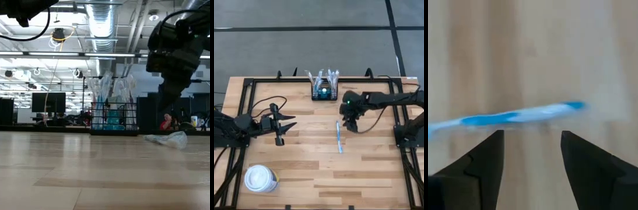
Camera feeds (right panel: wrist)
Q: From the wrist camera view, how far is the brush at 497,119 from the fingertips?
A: 3.5 inches
